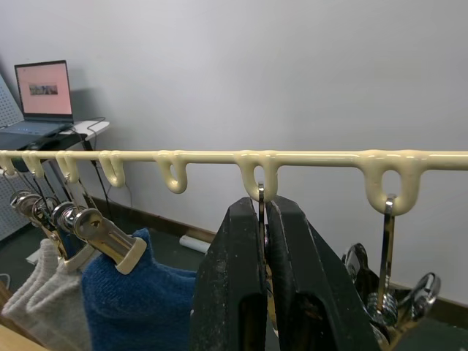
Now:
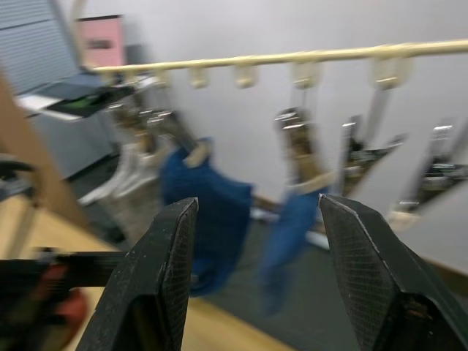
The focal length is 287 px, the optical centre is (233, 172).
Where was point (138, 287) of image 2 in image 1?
on the gripper
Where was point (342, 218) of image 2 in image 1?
on the gripper
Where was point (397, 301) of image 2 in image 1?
on the gripper
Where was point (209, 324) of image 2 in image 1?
out of view
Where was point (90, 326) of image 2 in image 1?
on the gripper
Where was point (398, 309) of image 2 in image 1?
on the gripper
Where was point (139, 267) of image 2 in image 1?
on the gripper
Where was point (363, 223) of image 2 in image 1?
on the gripper
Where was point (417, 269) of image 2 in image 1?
on the gripper
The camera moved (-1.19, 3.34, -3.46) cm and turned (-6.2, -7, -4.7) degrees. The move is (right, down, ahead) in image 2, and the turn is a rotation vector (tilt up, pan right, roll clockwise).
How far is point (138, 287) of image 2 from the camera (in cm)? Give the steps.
Match in image 1: it moves with the camera, so can't triangulate
Depth ≈ 6.1 cm
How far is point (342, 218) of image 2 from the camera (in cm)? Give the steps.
Match in image 1: it moves with the camera, so can't triangulate
Depth ≈ 8.6 cm
